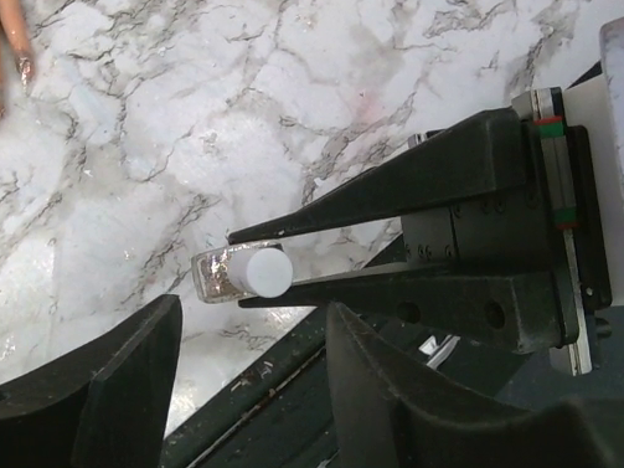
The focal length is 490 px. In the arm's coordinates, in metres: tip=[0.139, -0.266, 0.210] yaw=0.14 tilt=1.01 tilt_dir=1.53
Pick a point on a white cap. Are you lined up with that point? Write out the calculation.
White cap: at (262, 272)
Where the gripper would land, going straight down: (184, 309)
Offset right in the picture ≈ 0.004 m
Offset up in the picture ≈ 0.013 m
Picture right, in the arm's axes = (cos(yaw), sin(yaw)) = (cos(0.14), sin(0.14)) = (0.990, 0.140)
Picture up, in the arm's axes = (-sin(yaw), cos(yaw)) = (-0.140, 0.990)
Move = offset right * picture right + offset up * picture up = 0.004 * (0.990, 0.140) + 0.013 * (-0.140, 0.990) = (0.002, 0.013) m
Goal = tip + move = (0.139, -0.266) + (0.002, 0.013) = (0.141, -0.253) m
Distance to move = sqrt(0.002^2 + 0.013^2) = 0.013 m
Lined up (within 0.02 m)? 0.013 < 0.02, so yes
